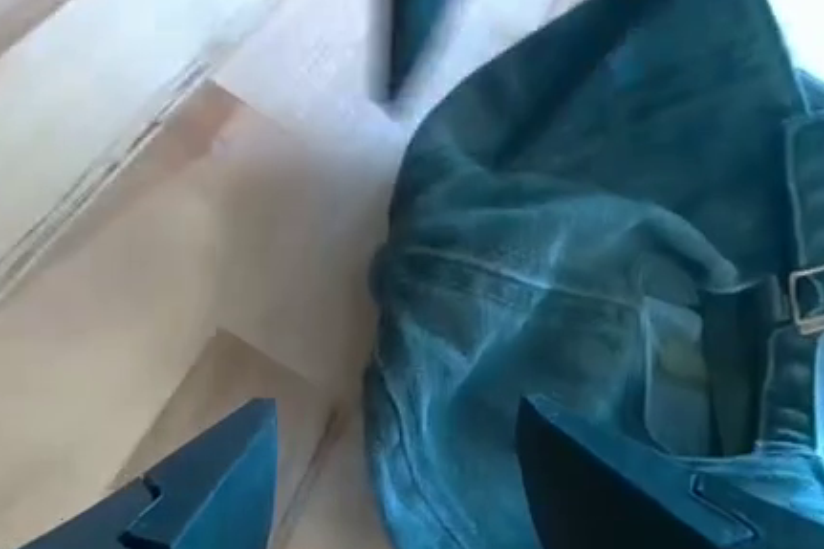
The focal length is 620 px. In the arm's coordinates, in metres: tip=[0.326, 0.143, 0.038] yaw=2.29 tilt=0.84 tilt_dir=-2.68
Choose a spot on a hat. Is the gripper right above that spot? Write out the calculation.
Hat: at (587, 295)
Going straight down, the gripper lands at: (367, 460)
Offset right in the image ≈ 0.059 m
Offset up in the image ≈ 0.046 m
Image right, in the arm's axes = (cos(yaw), sin(yaw)) = (cos(2.29), sin(2.29)) = (-0.659, 0.752)
Image up, in the arm's axes = (-sin(yaw), cos(yaw)) = (-0.752, -0.659)
Move = offset right * image right + offset up * image up = 0.059 * (-0.659, 0.752) + 0.046 * (-0.752, -0.659) = (-0.073, 0.014) m
Target = tip + move = (0.326, 0.143) + (-0.073, 0.014) = (0.253, 0.157) m
Length of the move = sqrt((-0.073)^2 + 0.014^2) = 0.074 m
Lined up (within 0.02 m)? 0.074 >= 0.02, so no
